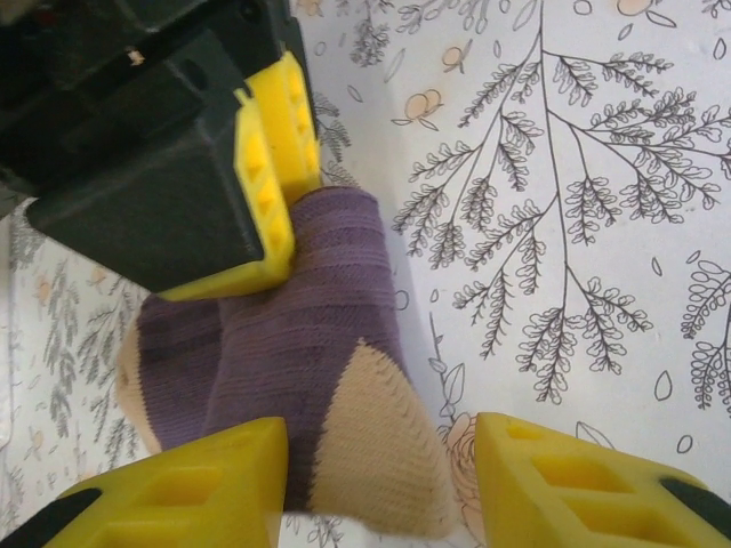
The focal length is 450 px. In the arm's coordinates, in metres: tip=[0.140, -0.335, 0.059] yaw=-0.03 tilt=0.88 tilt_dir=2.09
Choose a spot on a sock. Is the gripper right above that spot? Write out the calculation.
Sock: pixel (308, 354)
Where the gripper would land: (381, 436)
Gap right in the picture ~ -0.022 m
Gap up in the picture ~ 0.019 m
Picture right, in the arm's axes = (cos(yaw), sin(yaw)) = (cos(-0.03), sin(-0.03)) = (1.000, -0.030)
Picture up, in the arm's axes = (-sin(yaw), cos(yaw)) = (0.030, 1.000)
Move = gap right * picture right + gap up * picture up = -0.022 * (1.000, -0.030) + 0.019 * (0.030, 1.000) = (-0.021, 0.020) m
Target = tip + move = (0.140, -0.335) + (-0.021, 0.020) = (0.119, -0.315) m
Distance to move = sqrt((-0.021)**2 + 0.020**2) = 0.029 m
Lined up (within 0.02 m)? 0.029 >= 0.02, so no
